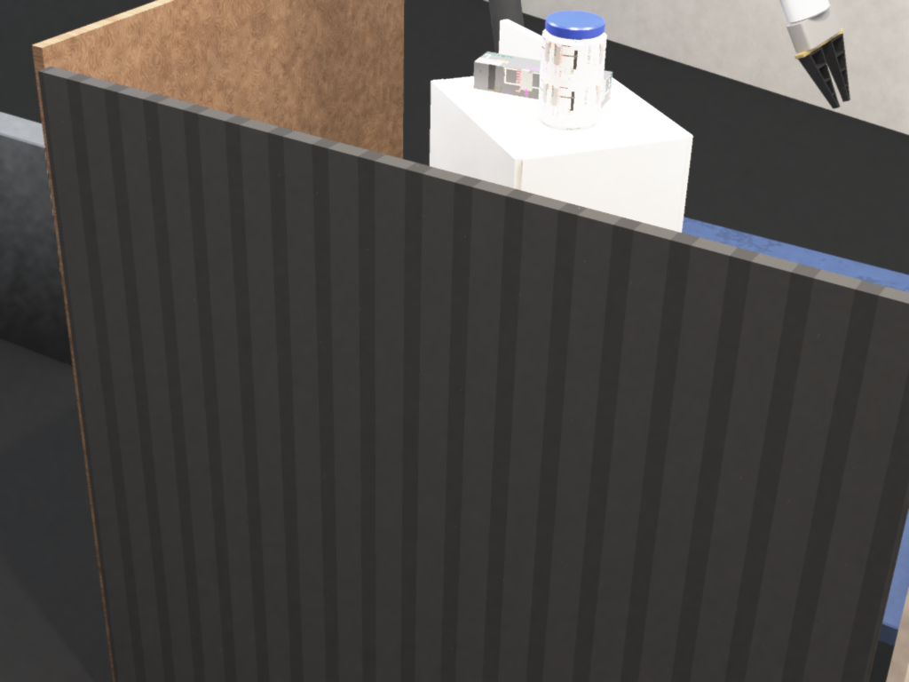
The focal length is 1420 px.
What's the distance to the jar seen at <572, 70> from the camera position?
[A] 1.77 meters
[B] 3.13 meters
A
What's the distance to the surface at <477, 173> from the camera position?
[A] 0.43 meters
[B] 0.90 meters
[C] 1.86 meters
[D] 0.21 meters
C
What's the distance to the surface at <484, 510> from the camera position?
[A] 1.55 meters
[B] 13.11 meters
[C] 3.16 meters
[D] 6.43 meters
A
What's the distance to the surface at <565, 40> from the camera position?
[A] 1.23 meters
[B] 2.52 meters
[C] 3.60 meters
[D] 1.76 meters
D
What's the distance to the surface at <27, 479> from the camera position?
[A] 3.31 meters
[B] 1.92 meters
A
